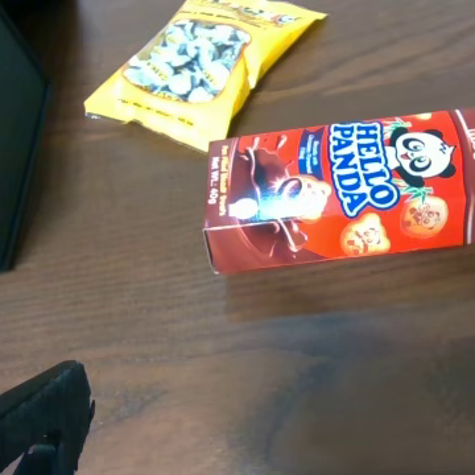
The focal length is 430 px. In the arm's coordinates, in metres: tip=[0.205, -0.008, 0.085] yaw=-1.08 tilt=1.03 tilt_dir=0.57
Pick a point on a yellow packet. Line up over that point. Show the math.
Yellow packet: pixel (178, 90)
Spot straight below the gripper: (320, 453)
Error right in the picture ~ -0.084 m
Error up in the picture ~ 0.210 m
Picture right, in the arm's axes = (cos(yaw), sin(yaw)) = (cos(-1.08), sin(-1.08)) = (0.471, -0.882)
Picture up, in the arm's axes = (-sin(yaw), cos(yaw)) = (0.882, 0.471)
Move = error right * picture right + error up * picture up = -0.084 * (0.471, -0.882) + 0.210 * (0.882, 0.471) = (0.146, 0.173) m
New position = tip + move = (0.205, -0.008) + (0.146, 0.173) = (0.351, 0.165) m
Distance to move = sqrt(0.146**2 + 0.173**2) = 0.226 m
Lined up already (within 0.02 m)? 0.226 >= 0.02, so no
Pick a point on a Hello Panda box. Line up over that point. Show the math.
Hello Panda box: pixel (389, 185)
Spot straight below the gripper: (320, 453)
Error right in the picture ~ 0.038 m
Error up in the picture ~ 0.102 m
Picture right, in the arm's axes = (cos(yaw), sin(yaw)) = (cos(-1.08), sin(-1.08)) = (0.471, -0.882)
Picture up, in the arm's axes = (-sin(yaw), cos(yaw)) = (0.882, 0.471)
Move = error right * picture right + error up * picture up = 0.038 * (0.471, -0.882) + 0.102 * (0.882, 0.471) = (0.108, 0.015) m
New position = tip + move = (0.205, -0.008) + (0.108, 0.015) = (0.313, 0.007) m
Distance to move = sqrt(0.108**2 + 0.015**2) = 0.109 m
Lined up already (within 0.02 m)? 0.109 >= 0.02, so no
